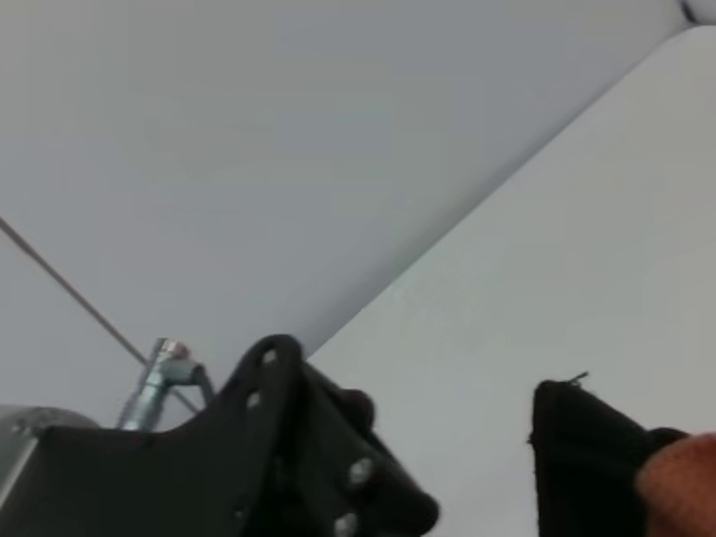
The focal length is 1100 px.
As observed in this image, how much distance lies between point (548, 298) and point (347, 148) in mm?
176

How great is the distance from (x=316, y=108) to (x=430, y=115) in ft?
0.26

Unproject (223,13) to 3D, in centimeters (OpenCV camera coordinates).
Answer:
(-8.0, -15.1, 65.6)

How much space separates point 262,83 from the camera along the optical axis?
26.69 inches

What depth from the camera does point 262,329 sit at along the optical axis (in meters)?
0.73

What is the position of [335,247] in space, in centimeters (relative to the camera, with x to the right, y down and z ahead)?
(-1.5, -1.4, 73.2)

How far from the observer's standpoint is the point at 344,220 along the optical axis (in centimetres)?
72.8

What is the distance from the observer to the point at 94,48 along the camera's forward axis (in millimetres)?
633

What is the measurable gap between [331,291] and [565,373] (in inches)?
8.73

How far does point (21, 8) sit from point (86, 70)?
4.9 cm

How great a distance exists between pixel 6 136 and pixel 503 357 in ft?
1.01

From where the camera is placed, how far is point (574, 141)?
0.72 meters

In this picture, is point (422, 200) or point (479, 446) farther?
point (422, 200)

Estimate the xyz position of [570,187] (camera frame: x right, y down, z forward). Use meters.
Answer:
(0.128, -0.049, 0.680)

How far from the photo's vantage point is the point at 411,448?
586 millimetres

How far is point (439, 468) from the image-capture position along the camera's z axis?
56.2cm

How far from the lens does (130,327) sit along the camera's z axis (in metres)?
0.70

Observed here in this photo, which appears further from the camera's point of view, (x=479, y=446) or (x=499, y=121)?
(x=499, y=121)

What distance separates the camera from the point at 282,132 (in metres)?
0.69

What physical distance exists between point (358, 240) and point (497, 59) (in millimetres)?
148
